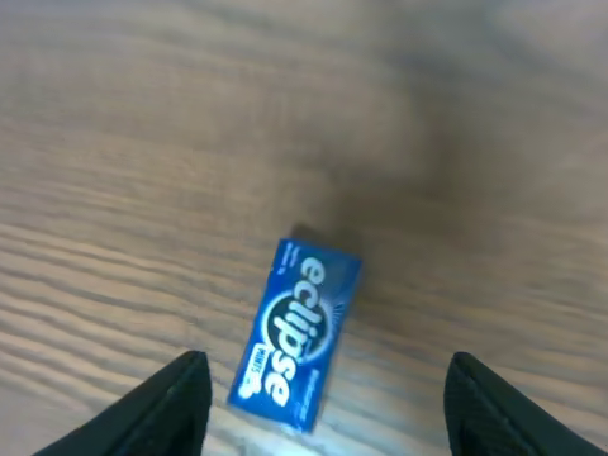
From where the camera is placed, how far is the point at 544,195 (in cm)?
19.7

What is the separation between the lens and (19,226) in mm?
241

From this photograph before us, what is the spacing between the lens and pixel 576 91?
206 mm

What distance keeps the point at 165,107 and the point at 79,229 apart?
0.09 meters

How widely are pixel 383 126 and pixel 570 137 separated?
95 millimetres

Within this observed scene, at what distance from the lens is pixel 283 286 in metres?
0.18

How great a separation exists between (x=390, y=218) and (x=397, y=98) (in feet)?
0.22

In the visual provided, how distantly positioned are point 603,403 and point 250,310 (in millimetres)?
166

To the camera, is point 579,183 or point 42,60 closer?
point 579,183

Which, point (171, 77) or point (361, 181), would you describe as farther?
point (171, 77)

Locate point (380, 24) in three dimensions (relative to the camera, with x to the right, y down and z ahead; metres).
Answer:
(0.044, -0.117, 0.234)

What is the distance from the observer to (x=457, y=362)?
0.287 ft

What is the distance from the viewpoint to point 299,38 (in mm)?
241

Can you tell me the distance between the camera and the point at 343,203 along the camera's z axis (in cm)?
21.3

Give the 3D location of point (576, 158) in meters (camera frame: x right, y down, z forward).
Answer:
(0.137, -0.035, 0.198)

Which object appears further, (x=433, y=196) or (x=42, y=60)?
(x=42, y=60)

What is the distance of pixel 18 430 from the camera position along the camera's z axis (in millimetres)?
213

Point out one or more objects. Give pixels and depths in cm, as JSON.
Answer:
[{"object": "blue Eclipse gum pack", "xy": [294, 332], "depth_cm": 17.8}]
